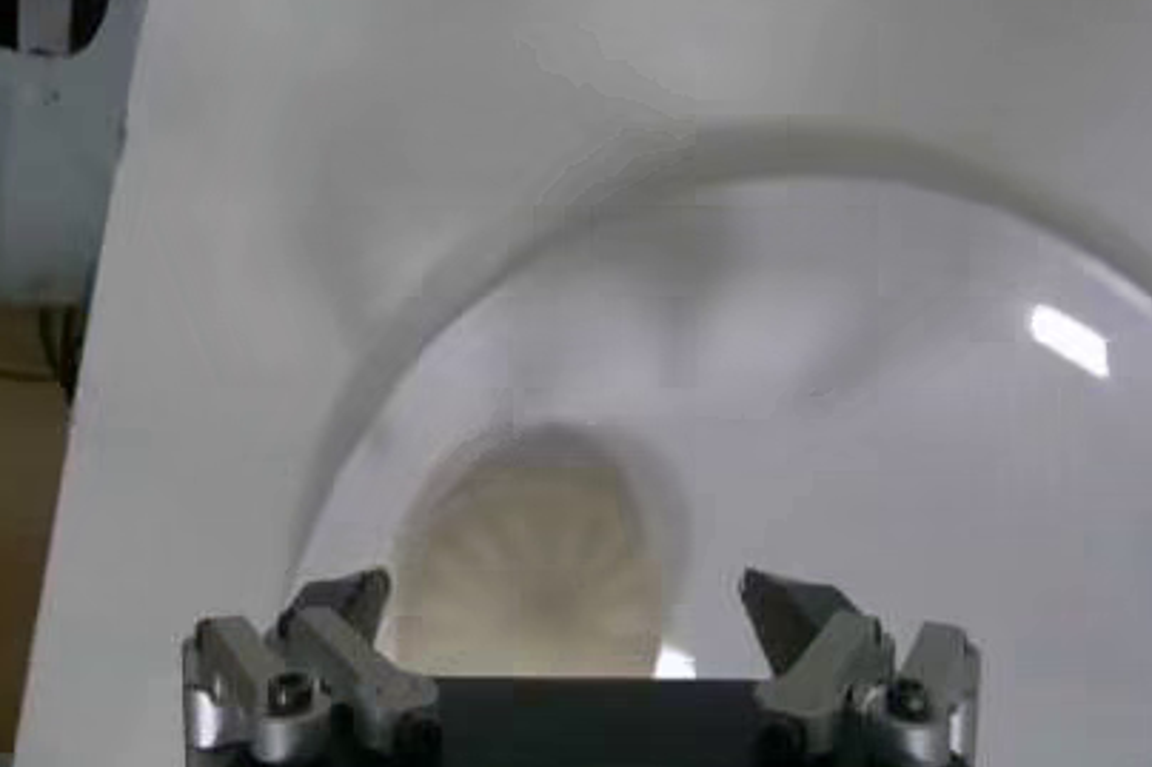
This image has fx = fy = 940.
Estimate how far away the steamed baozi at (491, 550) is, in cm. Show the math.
Actual size ≈ 8.4 cm
Edge pixels: (394, 550), (662, 550)
Size in pixels = 662 − 394 = 268 px
Depth = focal length × actual size / size in pixels = 940 × 8.4 / 268 = 29.5 cm
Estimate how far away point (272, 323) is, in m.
0.30
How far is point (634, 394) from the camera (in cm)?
29.4
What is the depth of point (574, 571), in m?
0.28
